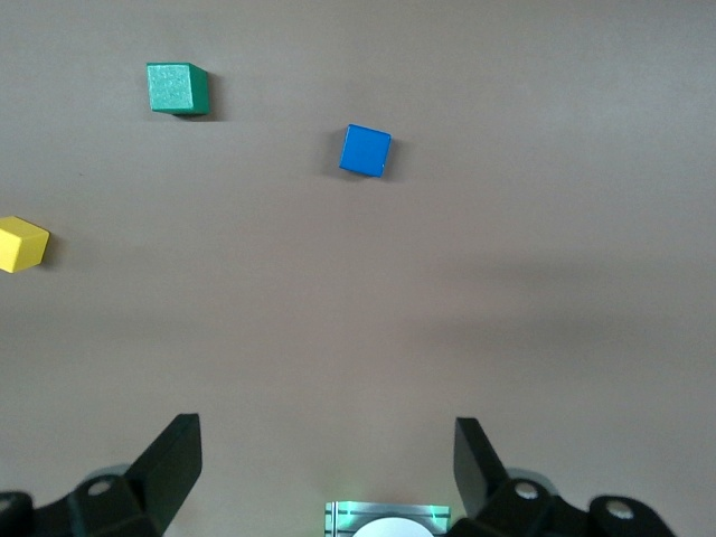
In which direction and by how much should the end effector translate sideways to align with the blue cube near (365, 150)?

right by 2 centimeters

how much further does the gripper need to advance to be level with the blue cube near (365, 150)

roughly 35 centimeters

